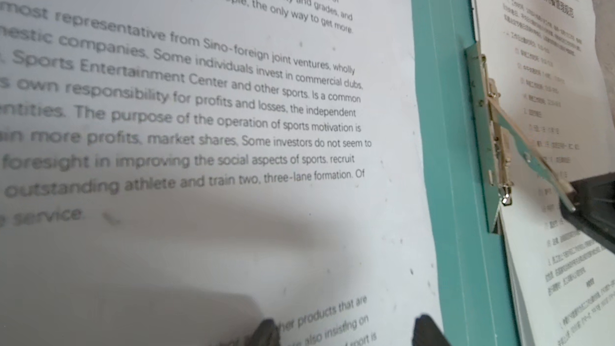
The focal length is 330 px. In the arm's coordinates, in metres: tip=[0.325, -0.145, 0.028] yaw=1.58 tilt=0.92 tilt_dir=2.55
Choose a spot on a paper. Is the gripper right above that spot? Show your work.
Paper: pixel (152, 133)
Where the gripper would land: (313, 326)
Offset right in the picture ≈ -0.052 m
Offset up in the picture ≈ 0.050 m
Picture right, in the arm's axes = (cos(yaw), sin(yaw)) = (cos(1.58), sin(1.58)) = (-0.009, 1.000)
Picture up, in the arm's axes = (-sin(yaw), cos(yaw)) = (-1.000, -0.009)
Move = offset right * picture right + offset up * picture up = -0.052 * (-0.009, 1.000) + 0.050 * (-1.000, -0.009) = (-0.050, -0.052) m
New position = tip + move = (0.325, -0.145) + (-0.050, -0.052) = (0.275, -0.197) m
Distance to move = sqrt((-0.050)^2 + (-0.052)^2) = 0.072 m
Lined up (within 0.02 m)? 0.072 >= 0.02, so no
